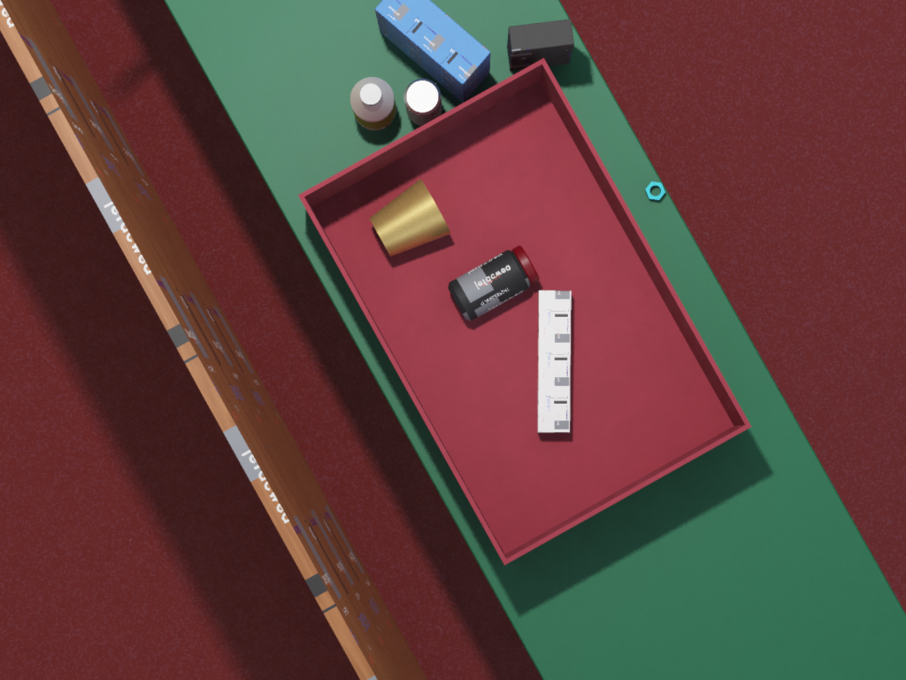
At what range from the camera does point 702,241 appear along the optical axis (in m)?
4.673

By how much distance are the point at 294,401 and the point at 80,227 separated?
482mm

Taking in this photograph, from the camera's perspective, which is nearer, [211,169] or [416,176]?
[416,176]

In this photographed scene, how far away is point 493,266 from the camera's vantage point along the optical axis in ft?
12.824

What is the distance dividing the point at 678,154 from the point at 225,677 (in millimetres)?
1204

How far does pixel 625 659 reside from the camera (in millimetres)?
3944

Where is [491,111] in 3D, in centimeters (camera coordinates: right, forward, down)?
(5.7, 397.6, -33.9)

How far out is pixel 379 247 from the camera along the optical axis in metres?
3.969

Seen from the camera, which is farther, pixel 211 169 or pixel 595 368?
pixel 211 169

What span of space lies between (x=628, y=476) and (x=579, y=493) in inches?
2.99

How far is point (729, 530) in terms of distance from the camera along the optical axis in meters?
3.951

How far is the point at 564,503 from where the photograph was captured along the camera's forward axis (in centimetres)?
395.1

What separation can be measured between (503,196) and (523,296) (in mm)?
151

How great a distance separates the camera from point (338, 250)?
396.9cm

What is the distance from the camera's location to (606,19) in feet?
15.388

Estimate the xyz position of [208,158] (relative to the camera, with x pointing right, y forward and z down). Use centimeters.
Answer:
(-42.8, 468.6, -31.8)
